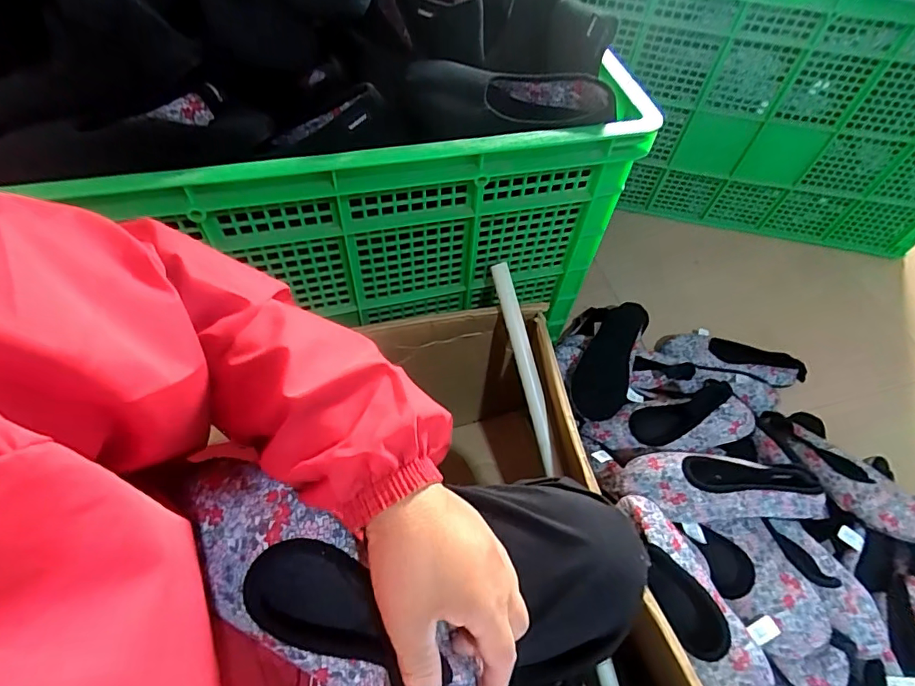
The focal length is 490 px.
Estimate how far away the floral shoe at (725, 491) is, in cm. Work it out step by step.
Opposite edges: (602, 487), (823, 488)
Real size across the line of sight ≈ 29.0 cm
Size in pixels = √((823 - 602)² + (488 - 487)²) = 221 px
Distance from the camera = focal length · real size / size in pixels = 490 · 29.0 / 221 = 64.3 cm
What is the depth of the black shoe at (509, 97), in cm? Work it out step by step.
Opposite edges: (404, 100), (615, 100)
Real size across the line of sight ≈ 23.2 cm
Size in pixels = 615 - 404 = 211 px
Distance from the camera = focal length · real size / size in pixels = 490 · 23.2 / 211 = 53.9 cm
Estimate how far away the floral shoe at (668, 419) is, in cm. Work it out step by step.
Opposite edges: (601, 446), (747, 405)
Real size across the line of sight ≈ 23.5 cm
Size in pixels = √((747 - 601)² + (446 - 405)²) = 152 px
Distance from the camera = focal length · real size / size in pixels = 490 · 23.5 / 152 = 75.8 cm
